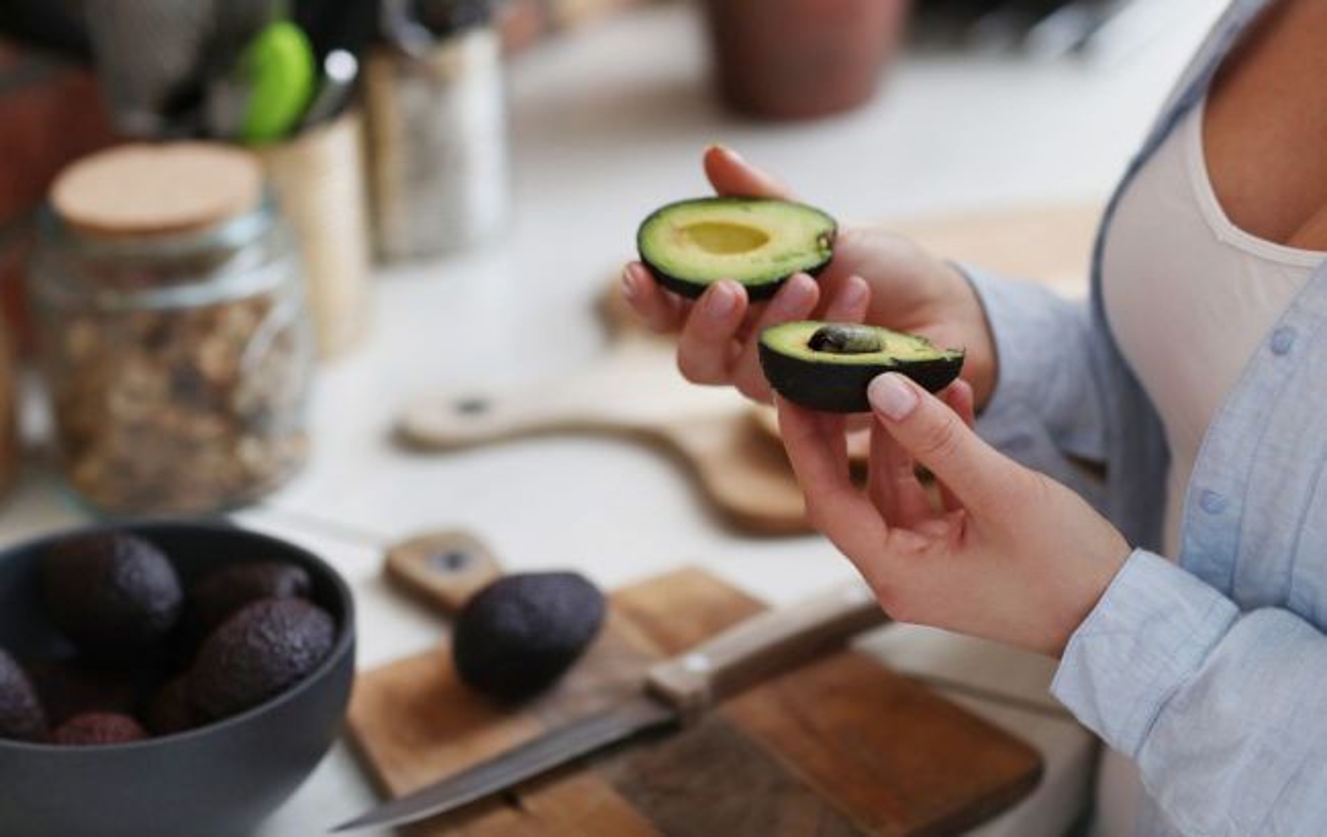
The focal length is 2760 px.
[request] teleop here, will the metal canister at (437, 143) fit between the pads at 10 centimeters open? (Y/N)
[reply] Y
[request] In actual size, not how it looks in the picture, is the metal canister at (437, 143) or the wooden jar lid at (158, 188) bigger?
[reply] the metal canister
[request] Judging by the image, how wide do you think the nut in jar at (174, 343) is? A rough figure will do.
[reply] 13 centimeters
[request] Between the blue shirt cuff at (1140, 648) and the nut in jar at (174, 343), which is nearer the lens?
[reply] the blue shirt cuff
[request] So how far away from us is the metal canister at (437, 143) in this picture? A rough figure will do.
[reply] 161 centimeters
